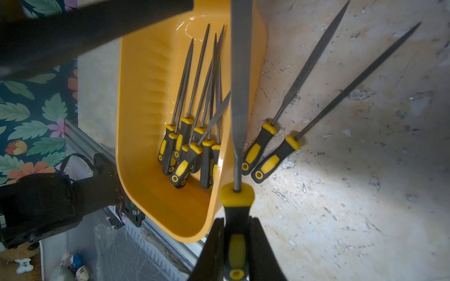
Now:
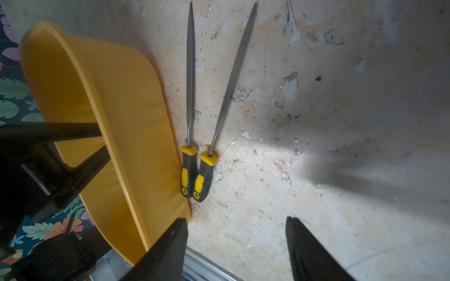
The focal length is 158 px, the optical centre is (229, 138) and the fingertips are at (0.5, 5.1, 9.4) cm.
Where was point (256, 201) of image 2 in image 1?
[326, 198]
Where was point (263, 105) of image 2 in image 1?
[382, 110]
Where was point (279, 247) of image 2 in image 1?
[331, 251]
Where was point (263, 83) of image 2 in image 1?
[391, 91]
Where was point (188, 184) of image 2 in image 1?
[253, 161]
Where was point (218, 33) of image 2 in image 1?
[361, 34]
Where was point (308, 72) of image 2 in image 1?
[447, 94]
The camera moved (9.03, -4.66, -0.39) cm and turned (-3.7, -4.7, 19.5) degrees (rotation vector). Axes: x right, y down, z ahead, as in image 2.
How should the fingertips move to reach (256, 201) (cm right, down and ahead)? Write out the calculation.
Match in image 1: (326, 198)
Lens distortion: small
Corrected for the turn = (326, 198) rotated by (3.7, 4.7, -19.5) degrees = (357, 151)
Shift in x = 357 - 256 = 101 px
Pixels from centre = 357 - 229 = 128 px
Depth = (focal length × move right - pixels from centre × move ahead) / shift = (158 × 9.03 - 128 × (-0.39)) / 101 = (1426.74 - (-49.92)) / 101 = 1476.66 / 101 = 14.6 cm
Right of the camera ≈ 2.6 cm
Down from the camera ≈ 5.5 cm
Offset = (right, down, depth) - fingertips = (2.6, 5.5, 14.6) - (0.5, 5.1, 9.4) = (2.1, 0.4, 5.2) cm
Is that point where the fingertips would close? no
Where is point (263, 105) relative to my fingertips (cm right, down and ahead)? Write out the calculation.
Match in image 1: (382, 110)
Lens distortion: small
Corrected for the turn = (382, 110) rotated by (3.7, 4.7, -19.5) degrees = (391, 39)
Shift in x = 391 - 263 = 128 px
Pixels from centre = 391 - 229 = 162 px
Depth = (focal length × move right - pixels from centre × move ahead) / shift = (158 × 9.03 - 162 × (-0.39)) / 128 = (1426.74 - (-63.18)) / 128 = 1489.92 / 128 = 11.6 cm
Right of the camera ≈ 2.5 cm
Down from the camera ≈ -2.2 cm
Offset = (right, down, depth) - fingertips = (2.5, -2.2, 11.6) - (0.5, 5.1, 9.4) = (2.0, -7.3, 2.2) cm
Is that point where the fingertips would close? no
